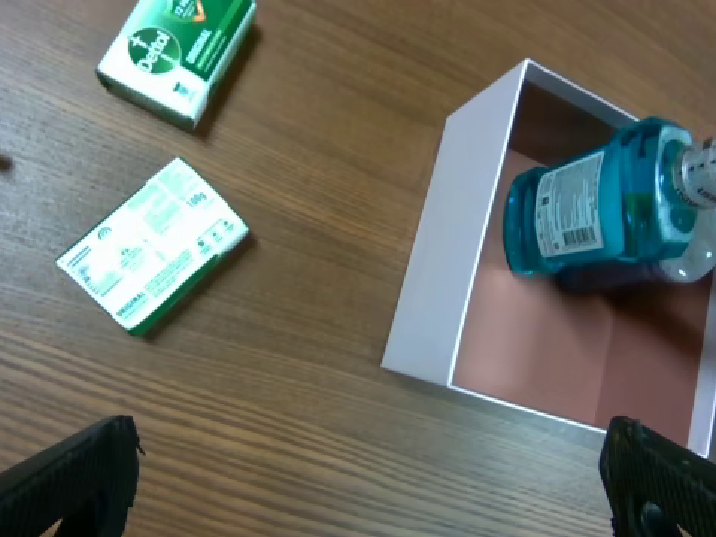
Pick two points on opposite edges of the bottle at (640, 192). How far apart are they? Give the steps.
Physical size ≈ 7.4 cm
Opposite edges: (615, 134), (668, 257)
Apparent size = √((668 − 615)² + (257 − 134)²) = 134 px
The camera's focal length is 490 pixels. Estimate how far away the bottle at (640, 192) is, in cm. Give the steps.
Distance = focal length × physical size ÷ apparent size = 490 × 7.4 ÷ 134 = 27.1 cm
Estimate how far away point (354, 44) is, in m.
0.339
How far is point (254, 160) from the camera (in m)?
0.308
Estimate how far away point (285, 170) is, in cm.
31.4
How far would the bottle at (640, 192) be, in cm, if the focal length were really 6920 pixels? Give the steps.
Distance = focal length × physical size ÷ apparent size = 6920 × 7.4 ÷ 134 = 382.1 cm
